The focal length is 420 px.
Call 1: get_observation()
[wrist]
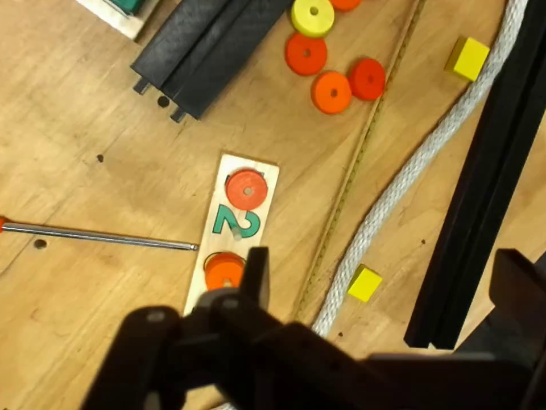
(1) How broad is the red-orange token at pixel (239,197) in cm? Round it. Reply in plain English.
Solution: The real-world width of the red-orange token at pixel (239,197) is close to 4 centimetres.
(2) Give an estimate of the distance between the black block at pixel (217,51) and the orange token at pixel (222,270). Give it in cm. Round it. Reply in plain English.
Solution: From the black block at pixel (217,51) to the orange token at pixel (222,270) it is 18 centimetres.
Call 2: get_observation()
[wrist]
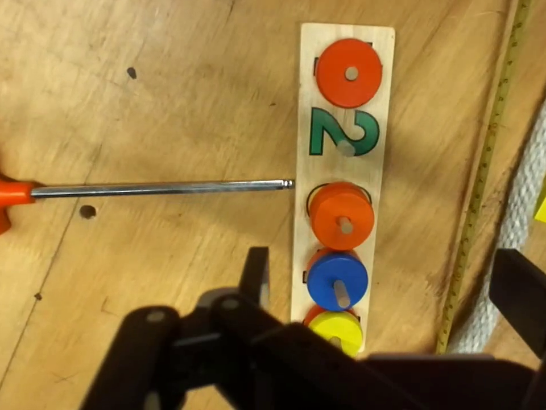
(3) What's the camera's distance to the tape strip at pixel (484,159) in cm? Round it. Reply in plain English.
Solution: Looking through the camera, the tape strip at pixel (484,159) is about 26 centimetres away.
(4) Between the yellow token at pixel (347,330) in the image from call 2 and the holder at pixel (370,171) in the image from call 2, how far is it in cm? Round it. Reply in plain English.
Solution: In the real scene, the holder at pixel (370,171) in the image from call 2 and the yellow token at pixel (347,330) in the image from call 2 are separated by 11 centimetres, point to point.
